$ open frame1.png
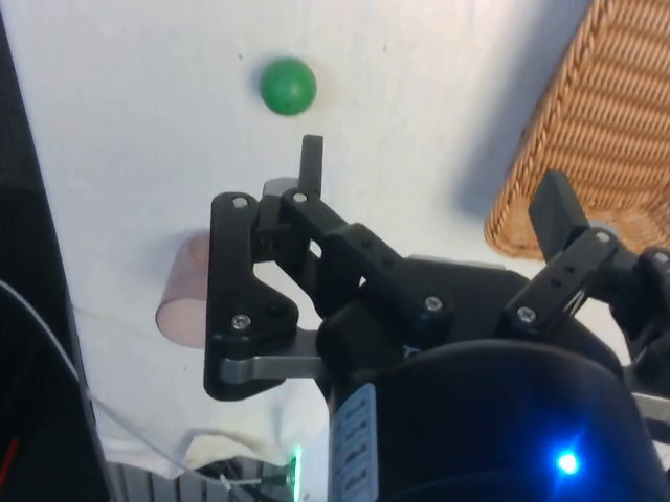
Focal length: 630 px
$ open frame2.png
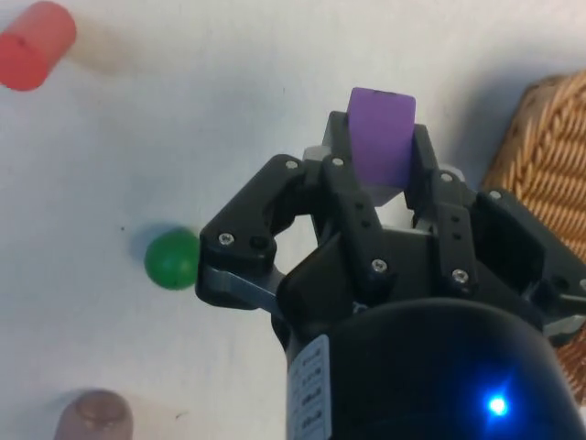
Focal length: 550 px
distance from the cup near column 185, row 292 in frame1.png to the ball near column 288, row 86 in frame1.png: 19.9 cm
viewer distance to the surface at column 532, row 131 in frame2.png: 31.4 cm
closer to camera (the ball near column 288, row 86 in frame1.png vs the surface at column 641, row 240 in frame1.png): The ball near column 288, row 86 in frame1.png
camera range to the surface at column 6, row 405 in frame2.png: 50.8 cm
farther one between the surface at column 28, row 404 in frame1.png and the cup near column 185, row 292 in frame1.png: The surface at column 28, row 404 in frame1.png
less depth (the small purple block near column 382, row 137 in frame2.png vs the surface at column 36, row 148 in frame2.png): The small purple block near column 382, row 137 in frame2.png
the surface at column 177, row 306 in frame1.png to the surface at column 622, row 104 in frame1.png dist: 40.5 cm
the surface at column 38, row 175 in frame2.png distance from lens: 37.4 cm
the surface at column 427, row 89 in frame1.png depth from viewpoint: 52.0 cm
